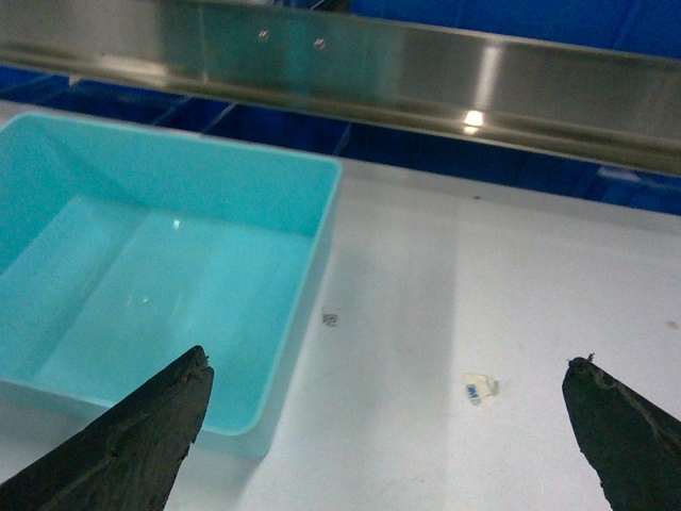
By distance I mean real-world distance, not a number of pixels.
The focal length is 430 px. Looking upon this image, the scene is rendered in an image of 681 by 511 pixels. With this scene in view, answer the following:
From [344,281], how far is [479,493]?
210 millimetres

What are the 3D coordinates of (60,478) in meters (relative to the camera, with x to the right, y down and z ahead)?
(-0.042, 0.031, 0.062)

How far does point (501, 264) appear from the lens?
1.443 ft

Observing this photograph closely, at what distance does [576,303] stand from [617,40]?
244 millimetres

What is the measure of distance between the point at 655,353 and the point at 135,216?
0.53 metres

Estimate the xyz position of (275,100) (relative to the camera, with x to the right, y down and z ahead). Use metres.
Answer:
(-0.079, -0.176, 0.456)

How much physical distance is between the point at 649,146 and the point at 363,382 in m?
0.36

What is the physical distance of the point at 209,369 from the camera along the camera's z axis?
4.06 inches

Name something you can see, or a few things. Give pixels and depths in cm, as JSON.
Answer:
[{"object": "small tape scrap", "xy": [480, 386], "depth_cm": 35.0}]

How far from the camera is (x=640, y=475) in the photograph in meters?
0.08

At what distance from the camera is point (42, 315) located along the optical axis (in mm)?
383

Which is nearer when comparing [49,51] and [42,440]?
[42,440]

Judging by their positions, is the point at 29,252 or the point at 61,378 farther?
the point at 29,252

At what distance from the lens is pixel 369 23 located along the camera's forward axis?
1.261ft

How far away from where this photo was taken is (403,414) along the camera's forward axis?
333 mm

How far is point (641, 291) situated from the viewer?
42.6 cm

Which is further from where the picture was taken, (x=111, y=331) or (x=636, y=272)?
(x=636, y=272)

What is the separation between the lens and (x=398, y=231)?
1.523ft
